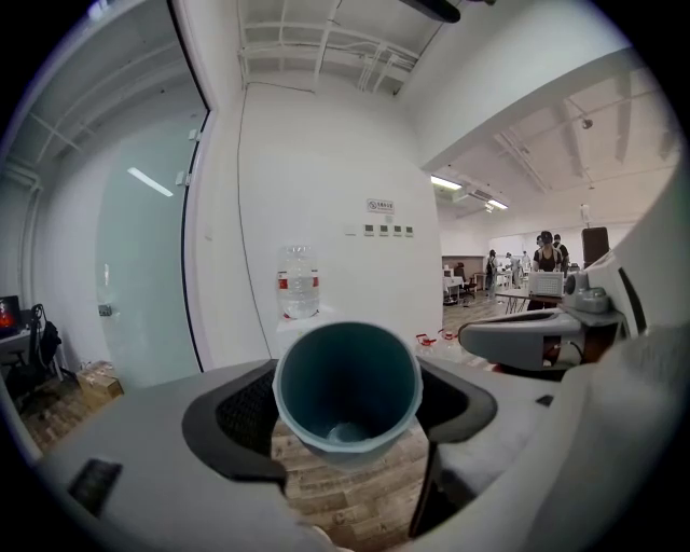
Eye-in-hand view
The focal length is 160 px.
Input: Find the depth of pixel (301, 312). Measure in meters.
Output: Approximately 0.940 m.
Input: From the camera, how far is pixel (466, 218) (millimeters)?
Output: It's 4336 mm away.
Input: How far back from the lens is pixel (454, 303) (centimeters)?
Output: About 416.3 cm from the camera.
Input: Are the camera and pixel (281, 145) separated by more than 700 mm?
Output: Yes
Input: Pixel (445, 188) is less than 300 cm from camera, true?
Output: No
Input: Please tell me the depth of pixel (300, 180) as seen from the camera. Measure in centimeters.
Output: Close to 112.1 cm.
